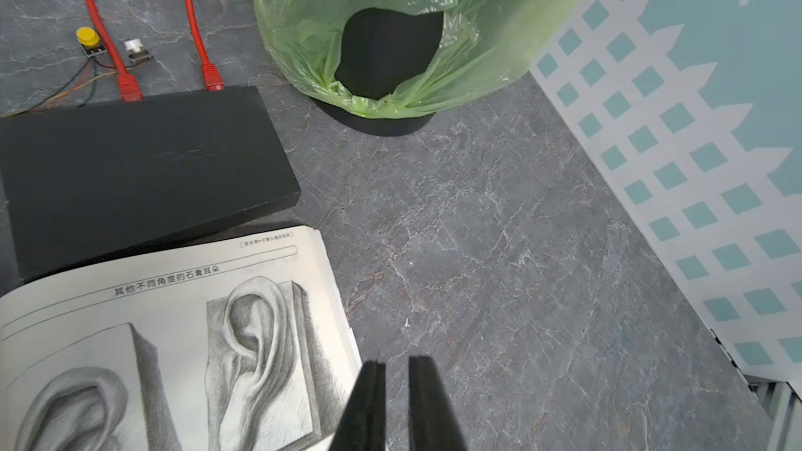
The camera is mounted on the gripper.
[INFO] fingertip distance (the black box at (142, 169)): 225 millimeters
[INFO] lateral correction for the yellow button: left
[INFO] forward TCP travel left to the yellow button: 223 millimeters
[INFO] gripper-frame vertical shift to the yellow button: 57 millimeters up
